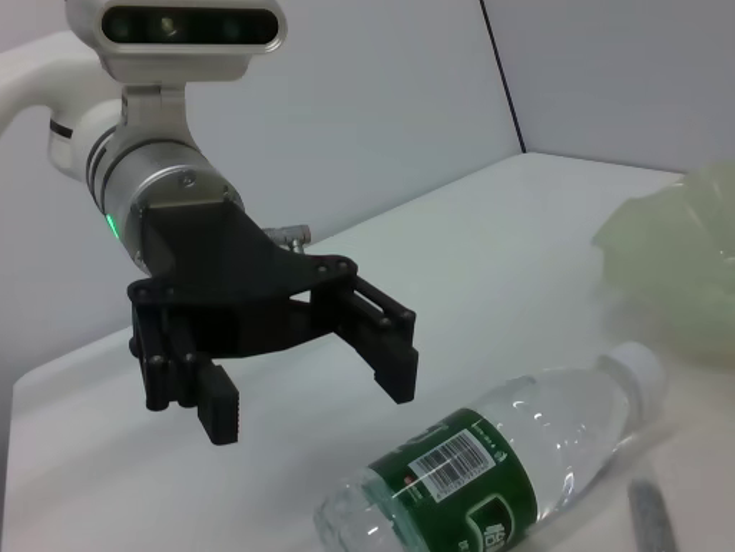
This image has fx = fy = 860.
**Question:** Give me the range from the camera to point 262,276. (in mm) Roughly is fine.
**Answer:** 338mm.

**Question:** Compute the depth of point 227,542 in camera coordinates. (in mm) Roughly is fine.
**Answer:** 478mm.

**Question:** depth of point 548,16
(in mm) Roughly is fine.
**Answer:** 846mm.

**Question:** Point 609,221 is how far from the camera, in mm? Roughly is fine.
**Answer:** 552mm.

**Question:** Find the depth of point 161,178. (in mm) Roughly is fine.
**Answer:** 391mm.

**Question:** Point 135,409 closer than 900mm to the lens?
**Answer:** Yes.

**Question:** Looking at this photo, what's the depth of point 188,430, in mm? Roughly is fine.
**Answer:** 624mm.

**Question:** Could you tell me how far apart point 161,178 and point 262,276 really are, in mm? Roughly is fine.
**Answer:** 86mm.

